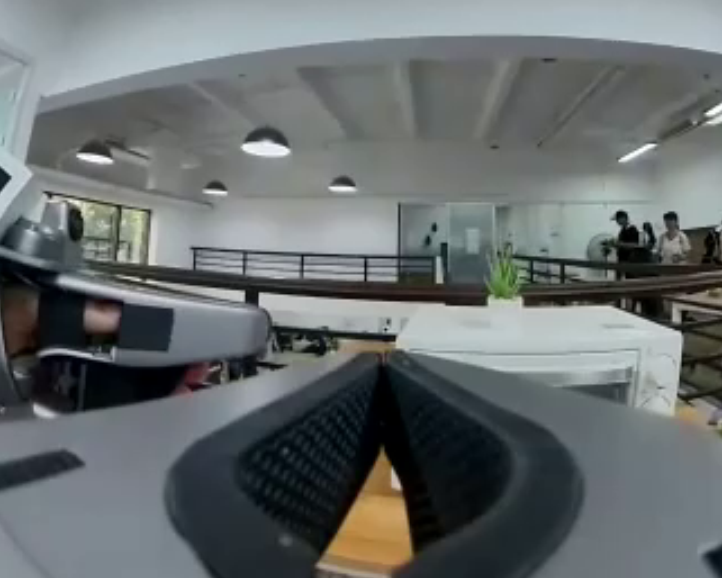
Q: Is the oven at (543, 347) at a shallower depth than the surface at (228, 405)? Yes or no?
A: No
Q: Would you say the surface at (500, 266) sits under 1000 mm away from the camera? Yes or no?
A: Yes
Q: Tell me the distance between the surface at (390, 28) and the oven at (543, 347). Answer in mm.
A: 1514 mm
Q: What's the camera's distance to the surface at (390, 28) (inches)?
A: 49.5 in
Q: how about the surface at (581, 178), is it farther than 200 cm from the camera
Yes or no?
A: Yes
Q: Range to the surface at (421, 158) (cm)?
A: 510.6 cm
